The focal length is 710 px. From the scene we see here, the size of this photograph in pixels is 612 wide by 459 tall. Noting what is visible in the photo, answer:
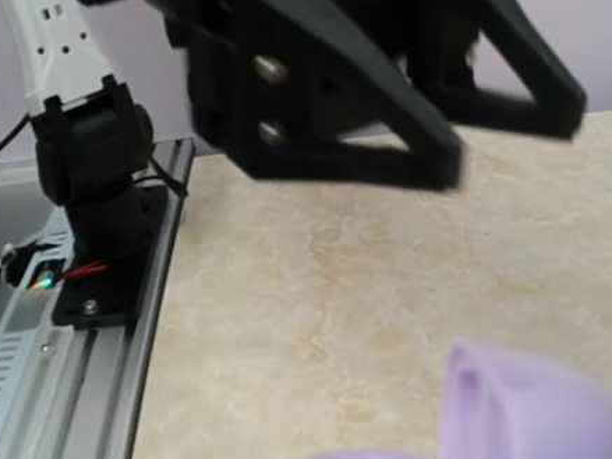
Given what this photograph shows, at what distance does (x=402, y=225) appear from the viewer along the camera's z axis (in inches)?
23.67

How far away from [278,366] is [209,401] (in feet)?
0.170

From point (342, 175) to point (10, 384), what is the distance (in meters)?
0.387

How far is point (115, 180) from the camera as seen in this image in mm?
557

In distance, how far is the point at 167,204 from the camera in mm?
676

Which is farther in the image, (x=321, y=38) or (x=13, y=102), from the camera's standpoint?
(x=13, y=102)

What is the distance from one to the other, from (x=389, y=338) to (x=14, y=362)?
0.905ft

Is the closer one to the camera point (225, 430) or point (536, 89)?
point (536, 89)

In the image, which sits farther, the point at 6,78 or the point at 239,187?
the point at 6,78

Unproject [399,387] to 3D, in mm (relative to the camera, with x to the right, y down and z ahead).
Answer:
(59, 100, 444)

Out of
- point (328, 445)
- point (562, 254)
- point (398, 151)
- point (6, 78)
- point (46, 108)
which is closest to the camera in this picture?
point (398, 151)

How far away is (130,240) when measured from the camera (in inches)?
23.19

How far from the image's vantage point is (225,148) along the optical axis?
8.89 inches

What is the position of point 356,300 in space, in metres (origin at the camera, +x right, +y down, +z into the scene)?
(0.037, 0.053, 0.524)

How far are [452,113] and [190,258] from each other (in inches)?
15.60

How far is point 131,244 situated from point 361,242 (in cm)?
19.3

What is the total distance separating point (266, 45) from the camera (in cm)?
19.3

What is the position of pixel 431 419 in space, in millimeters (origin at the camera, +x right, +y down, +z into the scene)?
(75, 115, 418)

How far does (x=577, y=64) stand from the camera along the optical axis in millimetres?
769

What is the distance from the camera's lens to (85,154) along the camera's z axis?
516 millimetres

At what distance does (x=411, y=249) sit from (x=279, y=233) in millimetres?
117

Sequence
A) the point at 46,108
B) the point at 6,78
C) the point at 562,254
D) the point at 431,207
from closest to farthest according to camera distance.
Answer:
the point at 46,108 → the point at 562,254 → the point at 431,207 → the point at 6,78

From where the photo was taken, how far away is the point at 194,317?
1.743 ft
